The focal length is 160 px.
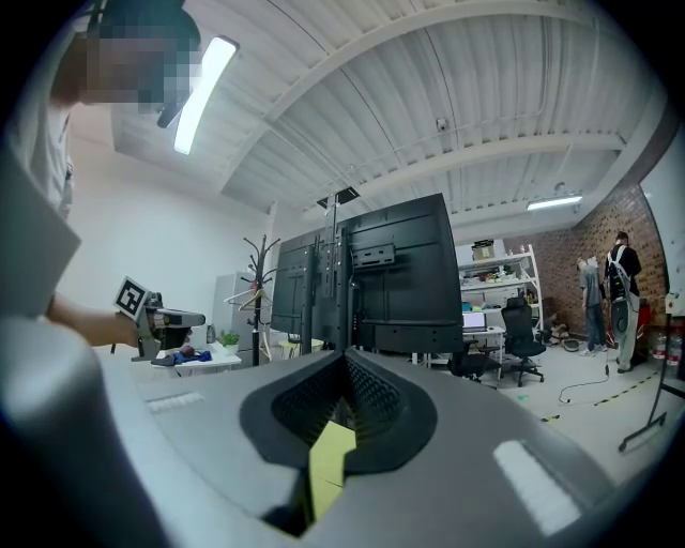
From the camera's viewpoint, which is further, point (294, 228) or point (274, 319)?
point (294, 228)

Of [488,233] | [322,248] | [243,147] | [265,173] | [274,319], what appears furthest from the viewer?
[488,233]

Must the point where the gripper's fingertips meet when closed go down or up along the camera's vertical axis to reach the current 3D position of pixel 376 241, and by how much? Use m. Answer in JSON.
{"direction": "up", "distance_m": 0.181}

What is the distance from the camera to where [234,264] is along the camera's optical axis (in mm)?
2098

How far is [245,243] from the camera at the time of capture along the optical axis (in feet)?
7.483

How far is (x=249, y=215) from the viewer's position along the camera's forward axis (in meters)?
2.407

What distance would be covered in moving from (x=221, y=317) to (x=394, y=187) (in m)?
2.675

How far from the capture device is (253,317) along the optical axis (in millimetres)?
1560

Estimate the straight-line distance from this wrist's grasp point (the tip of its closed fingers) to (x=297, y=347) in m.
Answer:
2.026

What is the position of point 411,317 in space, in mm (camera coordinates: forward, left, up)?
(609, -269, -185)

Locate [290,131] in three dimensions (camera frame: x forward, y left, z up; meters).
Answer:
(1.334, 0.566, 1.473)

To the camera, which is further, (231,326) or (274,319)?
(231,326)

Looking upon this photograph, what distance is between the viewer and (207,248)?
1.805 meters

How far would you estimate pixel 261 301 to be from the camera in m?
1.185

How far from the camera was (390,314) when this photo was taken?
660 millimetres

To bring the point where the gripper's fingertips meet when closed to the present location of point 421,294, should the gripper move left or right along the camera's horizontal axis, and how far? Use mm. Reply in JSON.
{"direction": "right", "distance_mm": 313}

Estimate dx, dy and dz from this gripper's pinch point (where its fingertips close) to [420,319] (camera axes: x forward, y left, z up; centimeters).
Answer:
(48.2, -30.4, -13.6)

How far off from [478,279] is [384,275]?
9.184 ft

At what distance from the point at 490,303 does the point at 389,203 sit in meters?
2.874

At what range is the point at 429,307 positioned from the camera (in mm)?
579

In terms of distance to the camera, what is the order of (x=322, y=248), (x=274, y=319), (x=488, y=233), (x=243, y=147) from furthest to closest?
(x=488, y=233)
(x=243, y=147)
(x=274, y=319)
(x=322, y=248)

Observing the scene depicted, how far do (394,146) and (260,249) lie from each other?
241.4cm

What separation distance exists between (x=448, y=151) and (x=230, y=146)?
2.589 meters

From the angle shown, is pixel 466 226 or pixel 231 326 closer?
pixel 231 326

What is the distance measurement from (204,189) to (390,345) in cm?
297.4

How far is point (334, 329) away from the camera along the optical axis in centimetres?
75.8

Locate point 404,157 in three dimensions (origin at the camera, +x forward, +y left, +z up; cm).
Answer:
(168.1, -73.0, 139.6)
